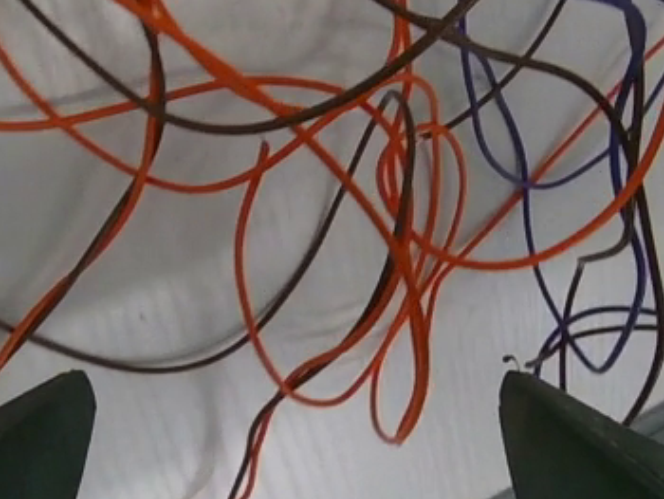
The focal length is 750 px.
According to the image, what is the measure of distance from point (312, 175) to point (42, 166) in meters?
0.067

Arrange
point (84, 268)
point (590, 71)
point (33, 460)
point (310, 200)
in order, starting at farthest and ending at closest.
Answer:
point (590, 71) → point (310, 200) → point (84, 268) → point (33, 460)

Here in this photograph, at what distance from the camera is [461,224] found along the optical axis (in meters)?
0.224

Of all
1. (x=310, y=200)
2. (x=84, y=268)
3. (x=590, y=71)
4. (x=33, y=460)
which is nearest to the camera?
(x=33, y=460)

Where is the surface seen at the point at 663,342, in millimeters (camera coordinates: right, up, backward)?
(125, -35, -283)

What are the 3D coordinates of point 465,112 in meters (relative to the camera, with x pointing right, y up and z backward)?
(0.037, 0.038, -0.212)

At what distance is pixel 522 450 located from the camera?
134 mm

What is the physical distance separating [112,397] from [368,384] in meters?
0.078

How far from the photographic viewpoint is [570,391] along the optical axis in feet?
0.890

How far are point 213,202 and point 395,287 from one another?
62 millimetres

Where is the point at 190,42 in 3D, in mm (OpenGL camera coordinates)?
(-31, 45, -166)

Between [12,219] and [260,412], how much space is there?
8.7cm

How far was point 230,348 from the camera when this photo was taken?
198 millimetres

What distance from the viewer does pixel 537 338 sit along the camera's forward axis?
254 millimetres

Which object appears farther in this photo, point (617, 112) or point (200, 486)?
point (617, 112)

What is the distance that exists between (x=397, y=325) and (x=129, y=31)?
11.1 centimetres

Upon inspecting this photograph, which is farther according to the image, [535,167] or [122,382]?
[535,167]

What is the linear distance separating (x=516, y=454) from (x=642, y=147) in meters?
0.146

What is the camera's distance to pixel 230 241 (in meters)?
0.190

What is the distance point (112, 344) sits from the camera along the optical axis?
18.2 centimetres

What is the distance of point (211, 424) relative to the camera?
203 millimetres

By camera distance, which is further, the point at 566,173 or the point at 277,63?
the point at 566,173

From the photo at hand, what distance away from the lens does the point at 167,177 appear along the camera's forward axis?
17.7 cm
